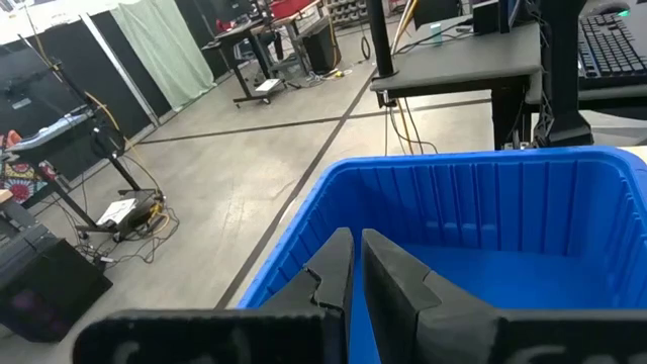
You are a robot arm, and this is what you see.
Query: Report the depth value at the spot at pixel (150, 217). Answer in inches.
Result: 124.6 inches or so.
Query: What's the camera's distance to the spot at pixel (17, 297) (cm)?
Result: Its depth is about 198.4 centimetres.
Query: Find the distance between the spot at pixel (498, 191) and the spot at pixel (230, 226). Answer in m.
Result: It comes to 2.374 metres.
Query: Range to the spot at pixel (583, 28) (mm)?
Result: Somewhere near 1008 millimetres.
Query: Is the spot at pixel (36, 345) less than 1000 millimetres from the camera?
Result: no
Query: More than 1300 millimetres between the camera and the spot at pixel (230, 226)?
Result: yes
